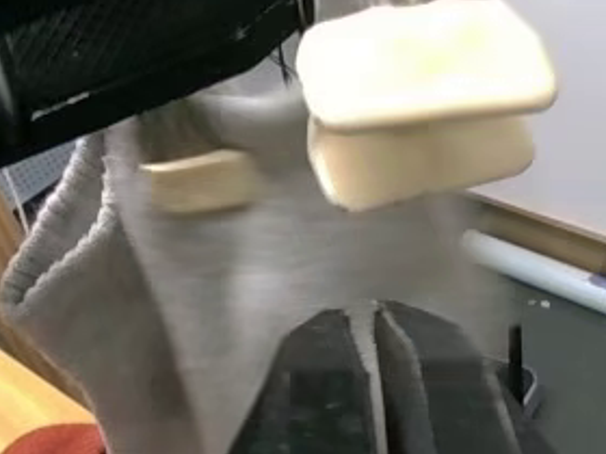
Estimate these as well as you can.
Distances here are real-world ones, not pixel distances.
**Question:** Between point (390,176) and point (256,143), how far is it? A rough figure will do.
**Answer:** 3cm

**Question:** camera to point (130,65) distance pls
A rough figure will do.
**Answer:** 10cm

**Question:** Report the depth value at point (182,171). A rough figure will do.
**Answer:** 12cm

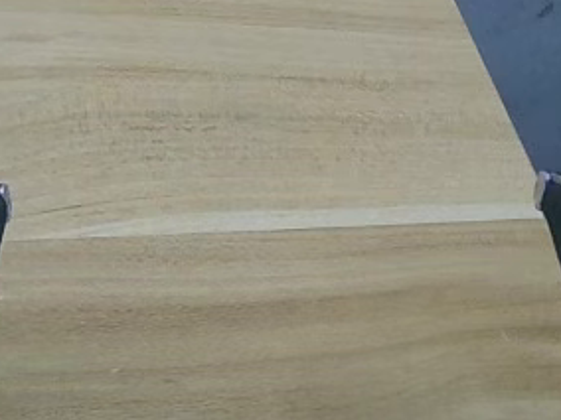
**Question:** Between point (307,363) and point (315,215), how far is it? A rough figure will do.
**Answer:** 4cm

**Question:** camera to point (429,225) distance pls
A rough figure will do.
**Answer:** 19cm

**Question:** Report the depth value at point (247,176). A rough figure will do.
**Answer:** 18cm

